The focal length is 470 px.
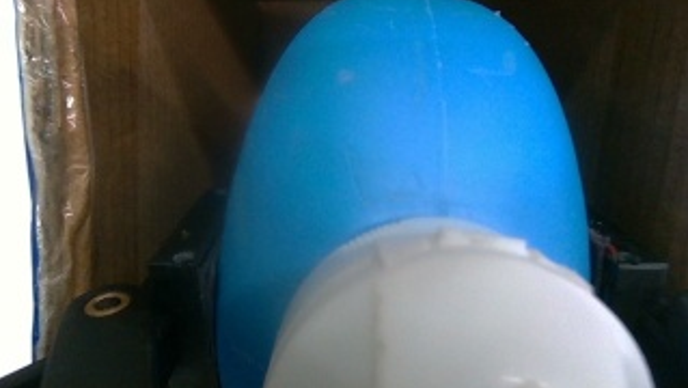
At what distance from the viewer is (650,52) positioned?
83 millimetres

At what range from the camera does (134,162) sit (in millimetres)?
88

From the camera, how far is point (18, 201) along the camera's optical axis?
0.24 m

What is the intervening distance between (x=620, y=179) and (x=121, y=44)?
0.09 meters

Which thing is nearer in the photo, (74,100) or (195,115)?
(74,100)

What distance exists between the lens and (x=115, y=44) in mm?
77

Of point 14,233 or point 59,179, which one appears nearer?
point 59,179

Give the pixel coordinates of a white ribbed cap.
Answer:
(458,337)

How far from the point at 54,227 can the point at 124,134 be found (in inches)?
0.84

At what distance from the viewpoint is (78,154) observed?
68mm

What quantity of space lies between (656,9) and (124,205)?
0.320ft

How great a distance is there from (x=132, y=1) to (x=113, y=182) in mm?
33

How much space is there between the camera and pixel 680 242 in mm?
69

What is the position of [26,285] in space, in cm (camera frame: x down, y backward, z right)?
(4.8, -24.4, -16.7)

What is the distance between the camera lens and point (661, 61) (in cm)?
8.0

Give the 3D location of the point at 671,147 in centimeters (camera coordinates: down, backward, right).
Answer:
(-0.8, -7.8, 5.5)

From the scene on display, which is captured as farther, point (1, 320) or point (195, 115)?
point (1, 320)

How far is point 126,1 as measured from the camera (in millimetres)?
79
